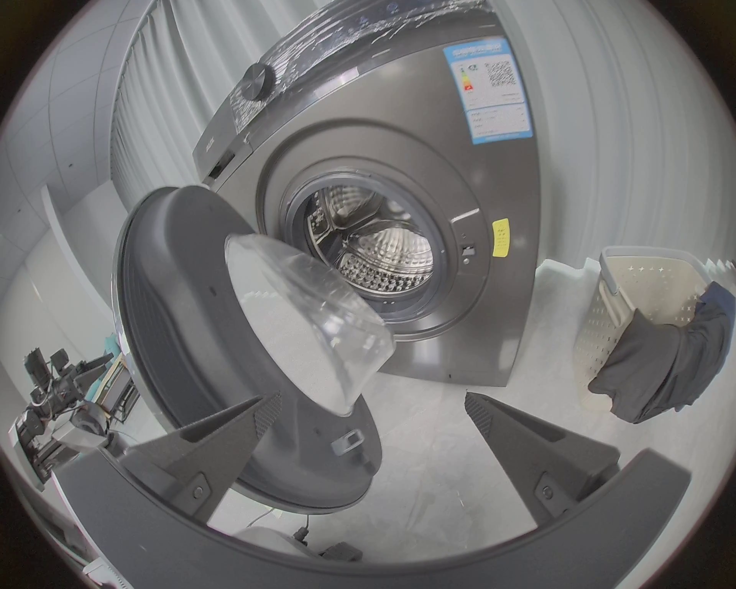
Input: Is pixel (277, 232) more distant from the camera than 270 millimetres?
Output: Yes.
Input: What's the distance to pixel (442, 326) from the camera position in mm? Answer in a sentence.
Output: The range from the camera to pixel (442, 326) is 392 millimetres.
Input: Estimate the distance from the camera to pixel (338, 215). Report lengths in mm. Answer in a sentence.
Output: Measured from the camera, pixel (338, 215) is 657 millimetres away.
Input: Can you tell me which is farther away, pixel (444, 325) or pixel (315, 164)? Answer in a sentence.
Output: For pixel (444, 325) versus pixel (315, 164), the deeper object is pixel (444, 325).
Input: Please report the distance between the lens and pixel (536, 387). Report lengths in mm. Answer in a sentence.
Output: The camera sees pixel (536, 387) at a depth of 433 millimetres.
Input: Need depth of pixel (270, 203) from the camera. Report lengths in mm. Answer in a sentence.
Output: From the look of it, pixel (270, 203) is 337 millimetres from the camera.
